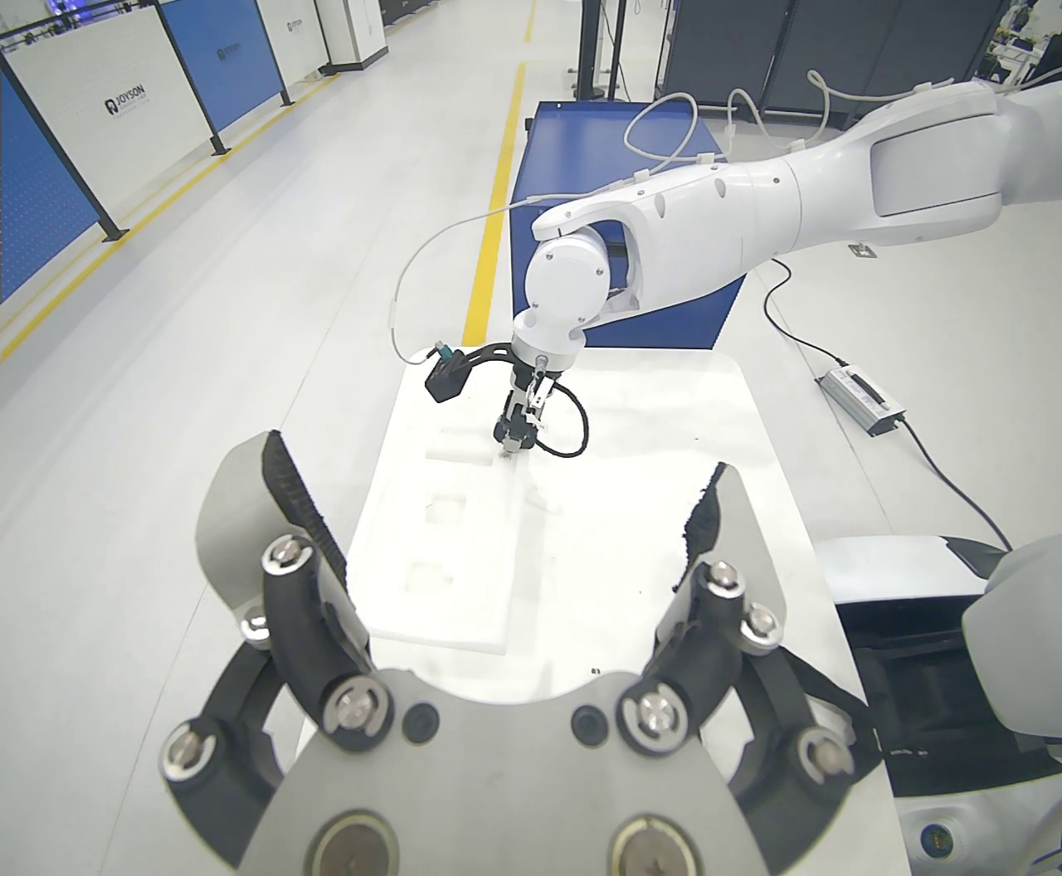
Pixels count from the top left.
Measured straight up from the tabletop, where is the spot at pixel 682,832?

42.5 centimetres

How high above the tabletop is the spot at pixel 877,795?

0.0 centimetres

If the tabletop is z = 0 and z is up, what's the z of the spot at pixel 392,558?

3.6 centimetres

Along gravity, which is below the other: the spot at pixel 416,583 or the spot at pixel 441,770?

the spot at pixel 416,583

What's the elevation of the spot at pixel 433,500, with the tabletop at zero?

3.3 centimetres

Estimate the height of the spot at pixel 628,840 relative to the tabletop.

42.5 centimetres

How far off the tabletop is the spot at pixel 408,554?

3.6 centimetres

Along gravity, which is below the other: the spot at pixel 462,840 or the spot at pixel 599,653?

the spot at pixel 599,653

